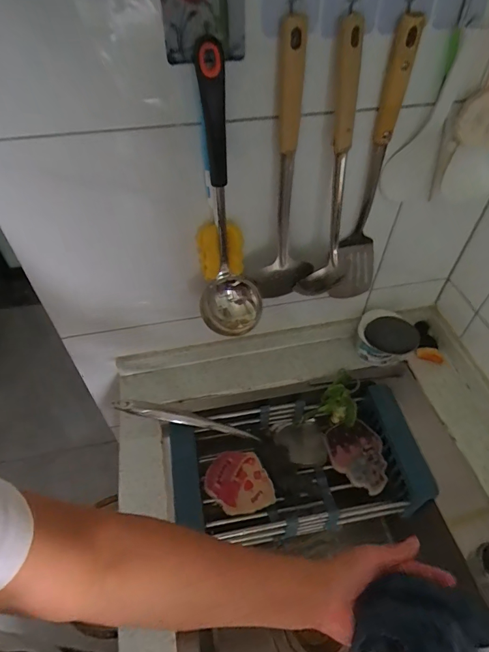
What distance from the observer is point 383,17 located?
0.380 m

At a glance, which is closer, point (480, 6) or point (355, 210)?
point (480, 6)

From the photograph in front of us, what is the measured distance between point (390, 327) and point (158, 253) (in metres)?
0.387

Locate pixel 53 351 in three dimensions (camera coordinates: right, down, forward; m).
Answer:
(-0.847, 0.114, 1.729)

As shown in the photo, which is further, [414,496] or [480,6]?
[414,496]

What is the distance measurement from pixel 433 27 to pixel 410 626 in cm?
57.0

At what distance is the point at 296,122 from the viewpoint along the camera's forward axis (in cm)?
42.8

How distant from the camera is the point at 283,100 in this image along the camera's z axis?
41.4 cm

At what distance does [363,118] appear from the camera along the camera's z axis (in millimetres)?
447

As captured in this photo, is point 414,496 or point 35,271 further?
point 414,496

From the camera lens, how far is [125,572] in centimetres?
31.1

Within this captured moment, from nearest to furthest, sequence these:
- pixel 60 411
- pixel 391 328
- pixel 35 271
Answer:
pixel 35 271 < pixel 391 328 < pixel 60 411

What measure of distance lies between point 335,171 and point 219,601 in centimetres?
45.6

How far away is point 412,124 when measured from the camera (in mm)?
465

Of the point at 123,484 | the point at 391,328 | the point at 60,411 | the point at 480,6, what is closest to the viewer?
the point at 480,6

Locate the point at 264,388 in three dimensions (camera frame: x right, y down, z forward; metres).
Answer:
(0.035, 0.110, 0.678)

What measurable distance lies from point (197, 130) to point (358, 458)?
0.548 meters

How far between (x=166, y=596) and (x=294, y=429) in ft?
1.440

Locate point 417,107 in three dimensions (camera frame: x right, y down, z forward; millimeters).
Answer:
(200, -252, 450)

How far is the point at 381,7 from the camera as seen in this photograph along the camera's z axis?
1.231ft

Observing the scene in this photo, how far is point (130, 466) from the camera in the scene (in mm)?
582

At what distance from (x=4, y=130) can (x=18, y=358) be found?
159.3 cm

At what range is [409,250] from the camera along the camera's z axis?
0.621 metres
